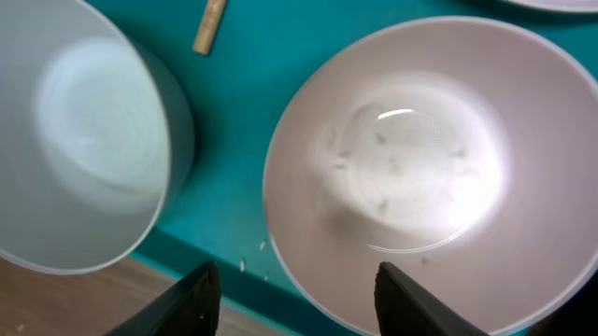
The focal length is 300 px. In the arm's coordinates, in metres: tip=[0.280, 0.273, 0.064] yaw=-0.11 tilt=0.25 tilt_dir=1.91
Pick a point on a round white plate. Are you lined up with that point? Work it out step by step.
Round white plate: at (433, 162)
Spot straight below the gripper: (307, 223)
Offset right in the image: about 0.055 m
Offset up in the image: about 0.027 m
Image right, in the arm's axes = (cos(yaw), sin(yaw)) = (cos(-0.11), sin(-0.11)) = (0.994, -0.110)
Image up, in the arm's axes = (-sin(yaw), cos(yaw)) = (0.110, 0.994)
Move = offset right * image right + offset up * image up = 0.055 * (0.994, -0.110) + 0.027 * (0.110, 0.994) = (0.058, 0.021) m
Target = tip + move = (0.280, 0.273) + (0.058, 0.021) = (0.338, 0.294) m
Distance to move = sqrt(0.058^2 + 0.021^2) = 0.062 m
Lined up (within 0.02 m)? 0.062 >= 0.02, so no
